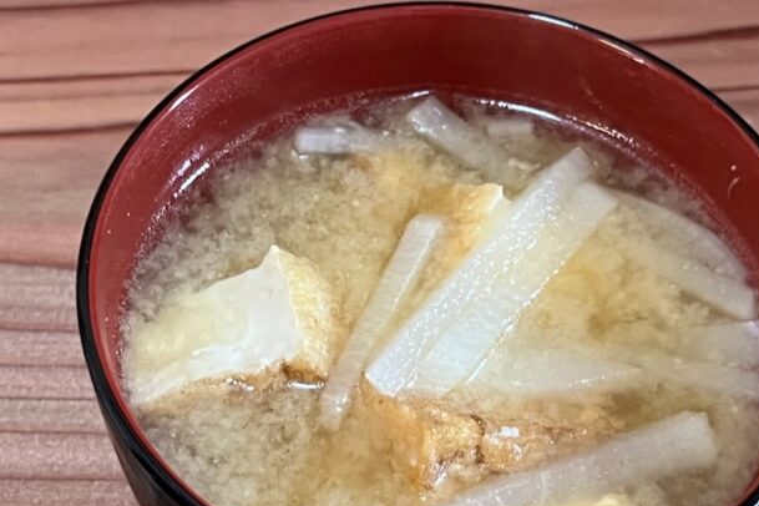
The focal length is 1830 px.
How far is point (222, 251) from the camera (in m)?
0.320
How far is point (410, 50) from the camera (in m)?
0.337
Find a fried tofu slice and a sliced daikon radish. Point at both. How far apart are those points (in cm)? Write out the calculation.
Fried tofu slice: at (238, 330), depth ≈ 30.0 cm
Sliced daikon radish: at (531, 494), depth ≈ 28.6 cm
Gap in the image plane ≈ 5.3 cm
Depth gap = 30.0 - 28.6 = 1.4 cm
Straight-line distance = sqrt(gap in the image plane^2 + depth gap^2) = sqrt(5.3^2 + 1.4^2) = 5.5 cm
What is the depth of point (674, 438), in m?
0.292
